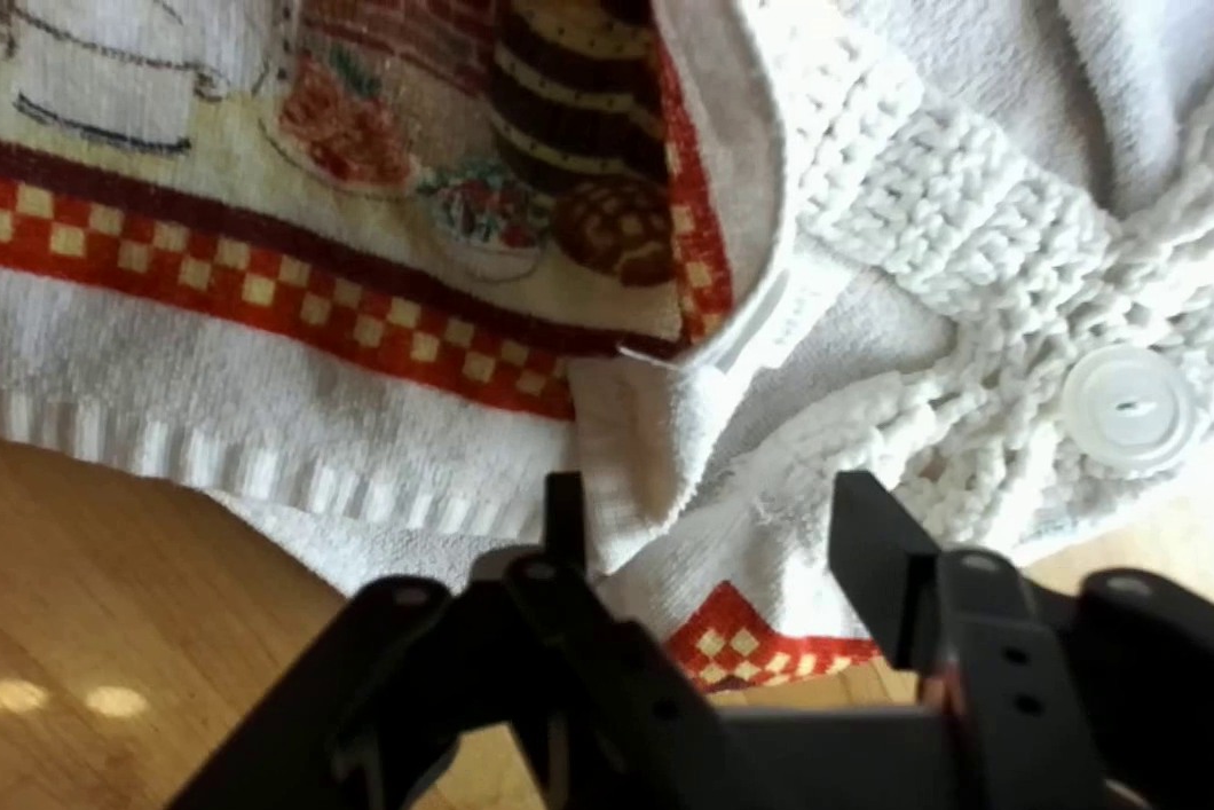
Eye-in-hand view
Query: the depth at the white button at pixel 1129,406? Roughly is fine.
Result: Close to 23cm.
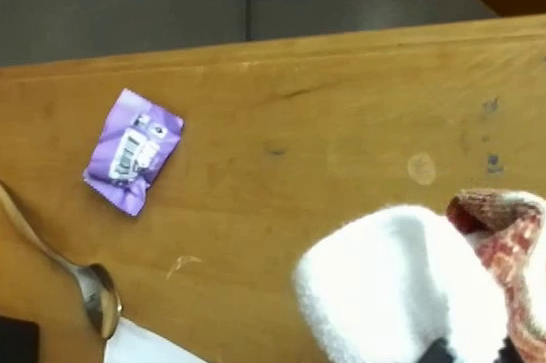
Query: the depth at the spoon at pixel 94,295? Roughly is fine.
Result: Close to 49cm.
